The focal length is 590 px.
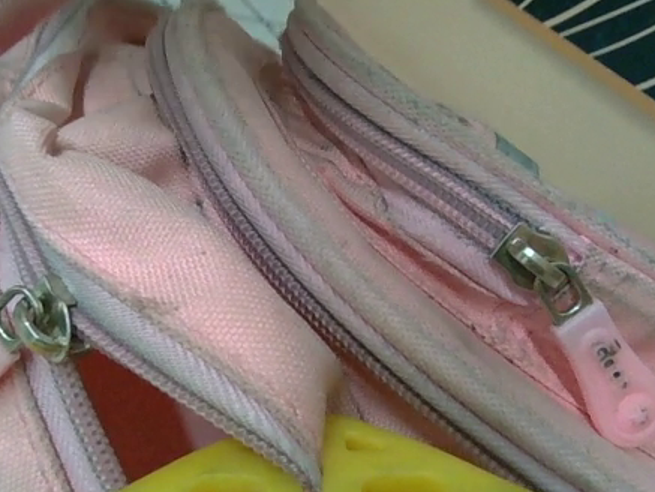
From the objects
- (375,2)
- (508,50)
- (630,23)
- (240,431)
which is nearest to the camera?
(240,431)

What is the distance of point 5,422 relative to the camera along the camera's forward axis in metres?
0.094

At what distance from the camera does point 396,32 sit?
61.1 centimetres

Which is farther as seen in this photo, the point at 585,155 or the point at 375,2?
the point at 375,2

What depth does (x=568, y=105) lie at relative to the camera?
0.480 m

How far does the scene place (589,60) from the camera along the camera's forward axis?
1.526 ft

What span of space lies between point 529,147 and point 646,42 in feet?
0.376

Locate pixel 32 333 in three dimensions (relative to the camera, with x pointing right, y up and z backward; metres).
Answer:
(-0.045, -0.013, -0.087)

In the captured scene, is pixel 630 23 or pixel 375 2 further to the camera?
pixel 375 2

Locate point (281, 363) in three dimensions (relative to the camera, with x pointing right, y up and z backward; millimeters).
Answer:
(-6, -16, -81)

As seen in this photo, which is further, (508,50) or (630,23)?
(508,50)

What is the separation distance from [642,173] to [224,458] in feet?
1.466

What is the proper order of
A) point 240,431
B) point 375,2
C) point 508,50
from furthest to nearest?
1. point 375,2
2. point 508,50
3. point 240,431

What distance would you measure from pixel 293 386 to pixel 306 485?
0.045 ft

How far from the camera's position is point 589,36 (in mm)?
464

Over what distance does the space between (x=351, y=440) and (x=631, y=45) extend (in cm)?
45.8

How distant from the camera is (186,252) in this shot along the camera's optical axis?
87 millimetres

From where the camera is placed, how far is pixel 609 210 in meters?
0.458

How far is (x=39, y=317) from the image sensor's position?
87mm

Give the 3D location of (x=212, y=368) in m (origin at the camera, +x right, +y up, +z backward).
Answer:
(-0.015, -0.016, -0.078)

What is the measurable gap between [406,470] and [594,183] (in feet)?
1.464

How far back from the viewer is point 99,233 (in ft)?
0.285

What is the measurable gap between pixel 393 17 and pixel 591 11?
21.2 cm
